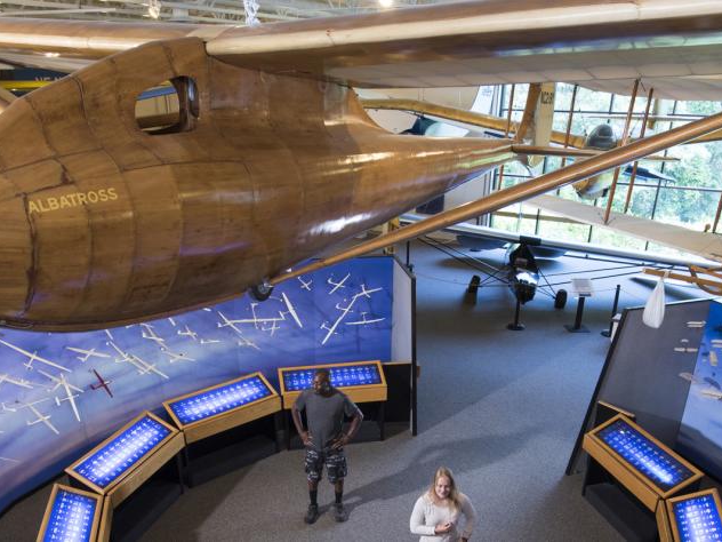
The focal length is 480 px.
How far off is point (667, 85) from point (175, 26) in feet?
18.4

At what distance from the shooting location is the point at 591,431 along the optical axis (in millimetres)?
4374

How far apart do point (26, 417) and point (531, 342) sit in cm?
670

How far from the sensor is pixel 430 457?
16.4ft

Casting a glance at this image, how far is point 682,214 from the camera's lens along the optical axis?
1358 centimetres

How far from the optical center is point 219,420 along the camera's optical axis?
457 cm

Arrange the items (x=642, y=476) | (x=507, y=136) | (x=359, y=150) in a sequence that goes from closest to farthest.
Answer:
(x=359, y=150)
(x=642, y=476)
(x=507, y=136)

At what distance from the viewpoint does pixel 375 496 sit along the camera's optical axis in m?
4.46

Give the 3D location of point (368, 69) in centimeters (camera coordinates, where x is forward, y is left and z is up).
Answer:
(170, -3, 71)

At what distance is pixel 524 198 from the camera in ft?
7.26

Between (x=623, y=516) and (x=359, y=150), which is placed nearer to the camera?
(x=359, y=150)

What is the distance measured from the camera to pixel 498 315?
891cm

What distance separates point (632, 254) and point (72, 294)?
30.9 ft

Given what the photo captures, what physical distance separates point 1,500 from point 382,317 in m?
3.88

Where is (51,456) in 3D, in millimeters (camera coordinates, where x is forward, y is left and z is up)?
(4456, 2863, -1720)

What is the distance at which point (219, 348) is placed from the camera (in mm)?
5117

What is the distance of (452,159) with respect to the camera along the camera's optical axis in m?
2.75

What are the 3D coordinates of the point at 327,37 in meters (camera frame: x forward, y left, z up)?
(1.20, 0.08, 0.58)

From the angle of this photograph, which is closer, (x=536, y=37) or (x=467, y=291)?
(x=536, y=37)

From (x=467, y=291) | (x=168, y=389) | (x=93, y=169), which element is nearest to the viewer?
(x=93, y=169)

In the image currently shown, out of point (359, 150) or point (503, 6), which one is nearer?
point (503, 6)

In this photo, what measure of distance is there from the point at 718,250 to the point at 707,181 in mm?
8043

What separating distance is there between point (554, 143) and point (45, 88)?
9929 mm
